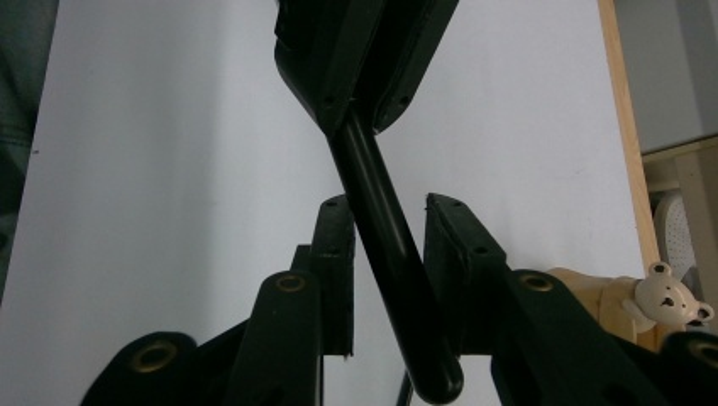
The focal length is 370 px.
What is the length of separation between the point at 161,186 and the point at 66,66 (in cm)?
6.6

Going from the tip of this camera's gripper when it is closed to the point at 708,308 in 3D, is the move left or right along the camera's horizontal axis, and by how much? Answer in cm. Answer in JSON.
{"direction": "right", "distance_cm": 17.9}

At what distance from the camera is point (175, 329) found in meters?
0.16

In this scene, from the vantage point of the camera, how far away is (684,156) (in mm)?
1199

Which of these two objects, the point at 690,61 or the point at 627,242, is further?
the point at 690,61

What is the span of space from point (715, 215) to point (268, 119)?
1.49 meters

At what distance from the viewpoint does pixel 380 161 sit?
0.09 metres

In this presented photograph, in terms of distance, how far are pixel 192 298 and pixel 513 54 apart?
1.100 ft

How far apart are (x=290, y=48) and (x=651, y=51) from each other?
1606 mm

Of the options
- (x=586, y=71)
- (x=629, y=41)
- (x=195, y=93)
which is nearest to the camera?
(x=195, y=93)

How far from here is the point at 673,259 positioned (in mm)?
1522

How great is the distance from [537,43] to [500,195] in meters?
0.18

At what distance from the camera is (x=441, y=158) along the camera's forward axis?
26.8cm

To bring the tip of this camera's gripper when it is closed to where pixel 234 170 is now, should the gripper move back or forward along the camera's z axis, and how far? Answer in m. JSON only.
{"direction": "forward", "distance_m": 0.079}

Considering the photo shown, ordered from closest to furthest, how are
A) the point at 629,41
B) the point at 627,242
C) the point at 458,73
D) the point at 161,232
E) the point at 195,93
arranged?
1. the point at 161,232
2. the point at 195,93
3. the point at 458,73
4. the point at 627,242
5. the point at 629,41

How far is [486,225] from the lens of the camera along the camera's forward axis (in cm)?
27.8

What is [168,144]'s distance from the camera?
0.582 feet

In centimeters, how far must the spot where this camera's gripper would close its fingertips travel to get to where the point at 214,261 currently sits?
10.4

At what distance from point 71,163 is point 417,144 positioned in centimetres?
19.5

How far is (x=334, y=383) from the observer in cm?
19.5

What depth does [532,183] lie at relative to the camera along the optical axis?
0.32 metres

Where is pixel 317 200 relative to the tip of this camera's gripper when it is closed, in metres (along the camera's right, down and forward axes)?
(-0.032, -0.008, 0.099)

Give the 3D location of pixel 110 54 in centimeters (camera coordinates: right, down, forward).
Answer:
(-11.7, -7.0, 17.2)

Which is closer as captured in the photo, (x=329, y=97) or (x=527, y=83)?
(x=329, y=97)

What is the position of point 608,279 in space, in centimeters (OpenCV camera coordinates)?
(16.4, 5.1, 23.9)

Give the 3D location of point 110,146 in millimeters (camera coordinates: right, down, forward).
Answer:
(-112, -26, 165)

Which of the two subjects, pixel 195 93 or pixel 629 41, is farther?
pixel 629 41
